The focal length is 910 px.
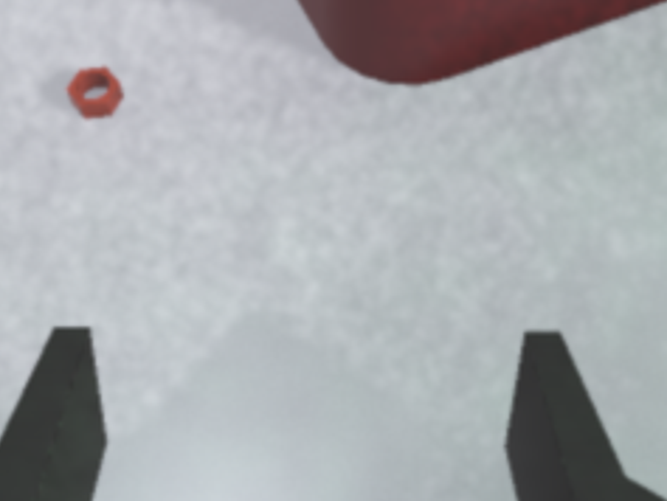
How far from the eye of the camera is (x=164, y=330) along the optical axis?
0.537ft

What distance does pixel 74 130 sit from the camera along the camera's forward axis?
18.4cm

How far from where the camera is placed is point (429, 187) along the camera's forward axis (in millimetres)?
179

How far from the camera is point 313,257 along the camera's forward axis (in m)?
0.171

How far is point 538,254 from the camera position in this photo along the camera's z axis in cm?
17.2

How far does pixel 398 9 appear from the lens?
0.562 feet

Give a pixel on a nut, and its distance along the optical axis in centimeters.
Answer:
(91, 83), 18.7 centimeters
